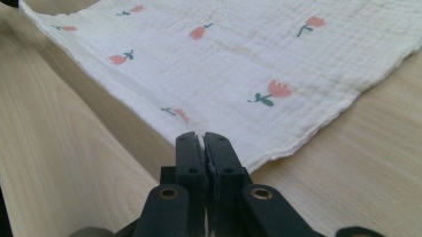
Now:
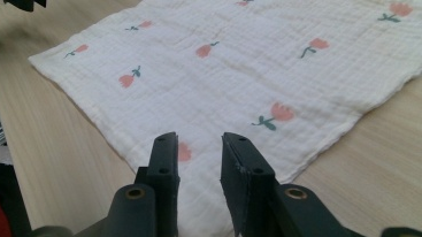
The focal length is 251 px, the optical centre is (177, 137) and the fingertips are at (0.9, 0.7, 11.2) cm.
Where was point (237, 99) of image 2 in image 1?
[233, 79]
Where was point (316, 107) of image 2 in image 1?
[314, 84]
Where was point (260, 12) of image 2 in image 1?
out of view
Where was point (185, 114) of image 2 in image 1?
[180, 95]
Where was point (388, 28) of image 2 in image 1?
[386, 4]
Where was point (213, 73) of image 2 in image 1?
[207, 55]
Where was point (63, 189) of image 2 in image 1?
[45, 185]
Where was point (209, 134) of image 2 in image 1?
[205, 113]
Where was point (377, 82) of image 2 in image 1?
[376, 58]
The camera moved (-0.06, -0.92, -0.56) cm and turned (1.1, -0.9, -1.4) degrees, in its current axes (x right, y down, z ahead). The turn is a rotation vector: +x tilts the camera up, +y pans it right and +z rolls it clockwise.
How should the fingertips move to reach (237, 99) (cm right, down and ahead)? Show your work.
Same point in image 1: (233, 79)
Lens distortion: small
With the camera's turn undone = (233, 79) rotated by (-1.1, 0.9, 1.4) degrees = (238, 85)
Disparity in y = 85 - 99 = -14 px
Pixels from centre = 85 - 137 = -52 px
Depth = (focal length · move down - pixels from centre · move ahead) / disparity = (251 · (-0.92) - (-52) · (-0.56)) / (-14) = (-230.92 - 29.12) / (-14) = -260.04 / (-14) = 18.6 cm
Right of the camera = (x - centre x) · depth / focal length = (237 - 177) · 18.6 / 251 = 4.4 cm
Down from the camera = (y - centre y) · depth / focal length = (99 - 137) · 18.6 / 251 = -2.8 cm
From the fingertips = (right, down, depth) - fingertips = (4.4, -2.8, 18.6) - (0.9, 0.7, 11.2) = (3.5, -3.5, 7.4) cm
Is that point where the fingertips would close? no
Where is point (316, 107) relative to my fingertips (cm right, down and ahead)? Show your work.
Same point in image 1: (314, 84)
Lens distortion: small
With the camera's turn undone = (314, 84) rotated by (-1.1, 0.9, 1.4) degrees = (320, 92)
Disparity in y = 92 - 107 = -15 px
Pixels from centre = 92 - 137 = -45 px
Depth = (focal length · move down - pixels from centre · move ahead) / disparity = (251 · (-0.92) - (-45) · (-0.56)) / (-15) = (-230.92 - 25.2) / (-15) = -256.12 / (-15) = 17.1 cm
Right of the camera = (x - centre x) · depth / focal length = (316 - 177) · 17.1 / 251 = 9.5 cm
Down from the camera = (y - centre y) · depth / focal length = (107 - 137) · 17.1 / 251 = -2.0 cm
From the fingertips = (right, down, depth) - fingertips = (9.5, -2.0, 17.1) - (0.9, 0.7, 11.2) = (8.6, -2.7, 5.9) cm
Is that point where the fingertips would close? no
